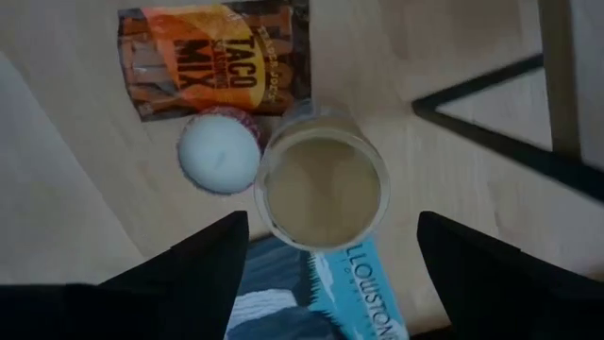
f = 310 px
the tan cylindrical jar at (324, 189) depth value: 13.3 cm
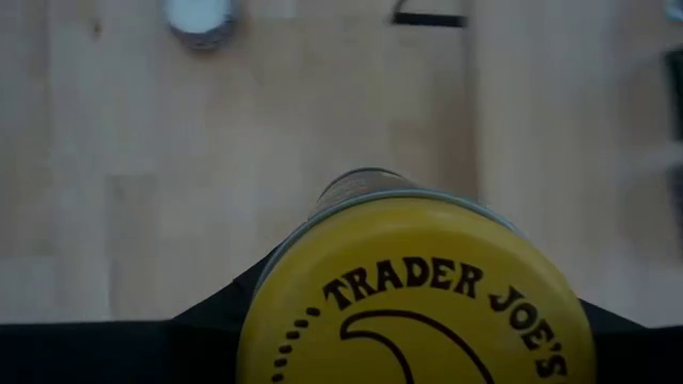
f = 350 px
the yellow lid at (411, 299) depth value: 5.0 cm
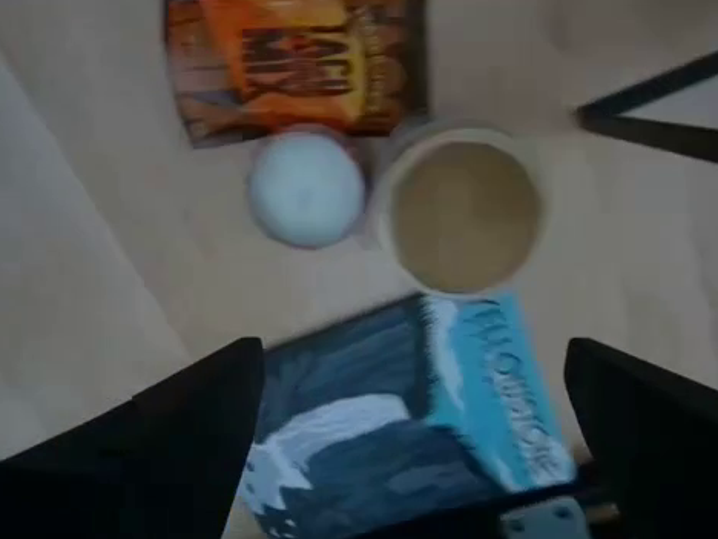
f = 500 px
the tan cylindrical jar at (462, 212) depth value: 16.4 cm
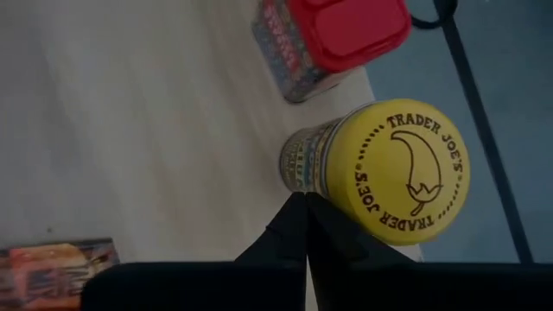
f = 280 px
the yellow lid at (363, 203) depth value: 9.3 cm
